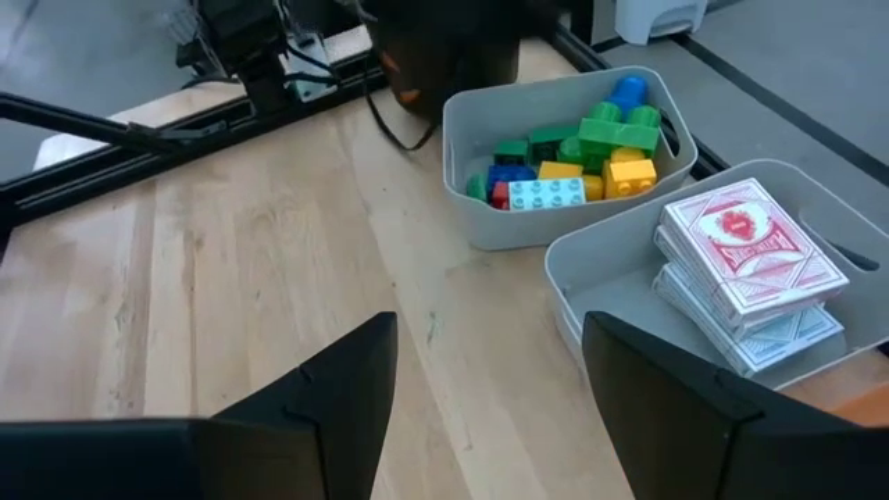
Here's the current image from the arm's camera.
### In the image from the wrist camera, what shift lines the gripper up on the blue block at (628, 96)?
15.2 centimeters right, then 4.7 centimeters up

### fingertips to the blue block at (628, 96), forward component along the gripper's axis only?
approx. 32.9 centimeters

